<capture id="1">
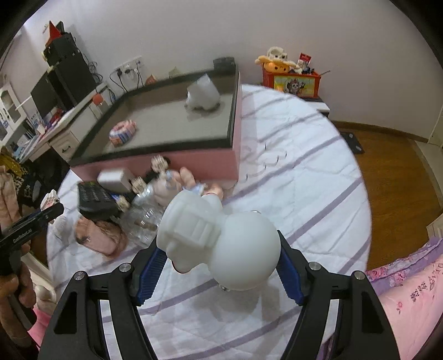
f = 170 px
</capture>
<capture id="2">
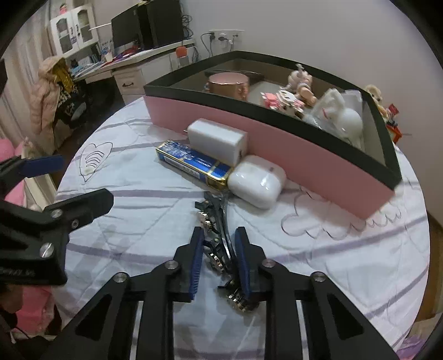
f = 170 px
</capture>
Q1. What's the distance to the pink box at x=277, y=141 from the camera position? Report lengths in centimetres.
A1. about 12.6 cm

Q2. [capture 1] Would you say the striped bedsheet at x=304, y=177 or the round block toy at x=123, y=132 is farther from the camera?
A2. the round block toy

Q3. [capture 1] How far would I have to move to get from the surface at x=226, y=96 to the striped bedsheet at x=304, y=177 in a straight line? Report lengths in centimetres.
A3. about 23.4 cm

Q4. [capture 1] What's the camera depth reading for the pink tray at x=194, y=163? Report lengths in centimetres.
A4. about 18.1 cm

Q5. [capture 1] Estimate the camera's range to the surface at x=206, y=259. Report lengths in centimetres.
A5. about 8.7 cm

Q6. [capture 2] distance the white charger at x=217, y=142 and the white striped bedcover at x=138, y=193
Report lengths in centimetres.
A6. about 8.5 cm

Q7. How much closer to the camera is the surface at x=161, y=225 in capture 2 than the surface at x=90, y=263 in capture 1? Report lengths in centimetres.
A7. 3.2 cm

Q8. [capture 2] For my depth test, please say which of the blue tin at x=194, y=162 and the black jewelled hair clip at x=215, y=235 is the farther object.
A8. the blue tin

